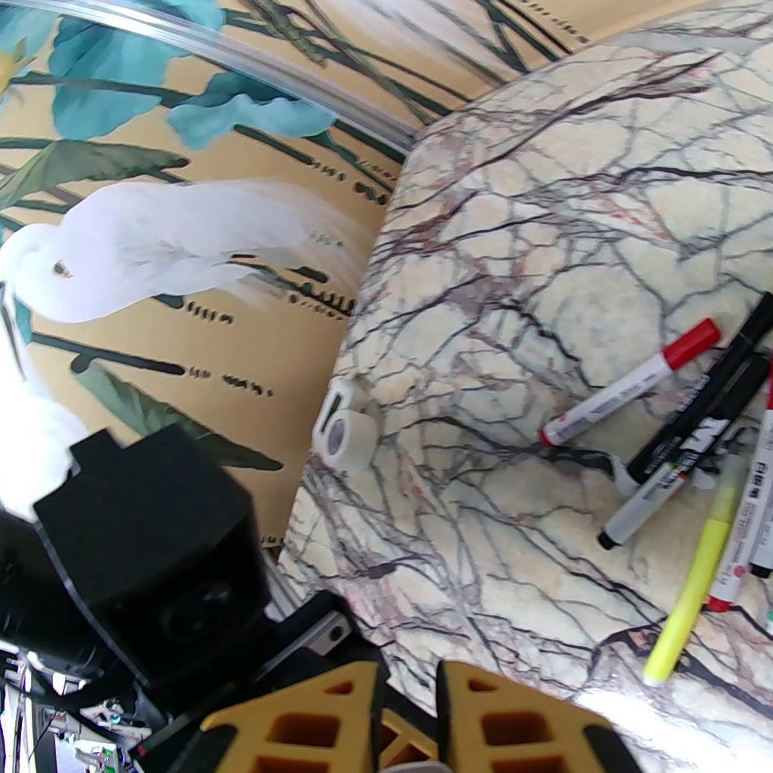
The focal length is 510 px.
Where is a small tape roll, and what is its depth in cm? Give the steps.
Position in the image: (351, 435)
Edges: (340, 470), (359, 413)
Size in the image = √((359 − 340)² + (470 − 413)²) = 60 px
Physical size ≈ 6.7 cm
Distance from the camera = focal length × physical size ÷ size in the image = 510 × 6.7 ÷ 60 = 57.0 cm
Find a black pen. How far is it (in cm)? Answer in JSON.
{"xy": [767, 312], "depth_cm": 22.4}
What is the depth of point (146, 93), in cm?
58.5
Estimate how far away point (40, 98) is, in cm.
49.4
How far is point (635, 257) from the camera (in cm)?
33.0
